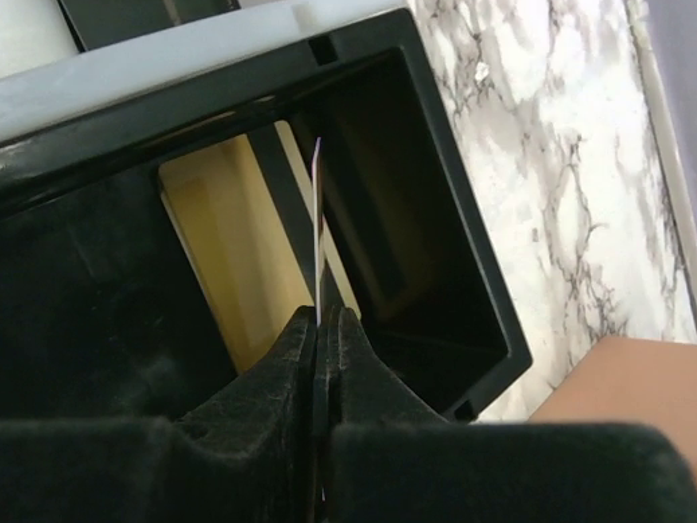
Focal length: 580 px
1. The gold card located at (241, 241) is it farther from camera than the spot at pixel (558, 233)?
No
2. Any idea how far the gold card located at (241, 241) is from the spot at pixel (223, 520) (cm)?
That's roughly 16.5 centimetres.
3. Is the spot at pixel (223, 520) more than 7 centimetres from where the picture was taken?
No
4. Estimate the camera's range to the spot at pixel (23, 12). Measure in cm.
The spot at pixel (23, 12) sits about 17.8 centimetres away.
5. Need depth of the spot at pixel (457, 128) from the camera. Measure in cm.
Close to 28.1 centimetres.
